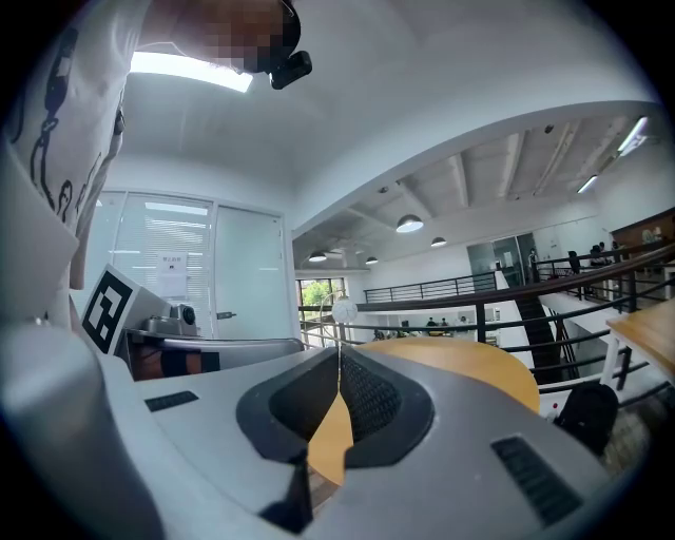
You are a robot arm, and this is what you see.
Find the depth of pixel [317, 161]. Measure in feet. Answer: 6.9
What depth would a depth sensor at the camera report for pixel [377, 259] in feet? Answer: 20.3
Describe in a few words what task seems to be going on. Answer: Gripping a slender item with a whitish, rounded top
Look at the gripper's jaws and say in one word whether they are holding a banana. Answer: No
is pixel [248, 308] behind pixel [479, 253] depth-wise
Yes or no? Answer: No
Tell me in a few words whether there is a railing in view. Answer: Yes, a dark railing
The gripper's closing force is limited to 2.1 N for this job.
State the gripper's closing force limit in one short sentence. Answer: The closing force limit is 2.1 N.
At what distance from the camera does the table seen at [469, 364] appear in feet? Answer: 1.7
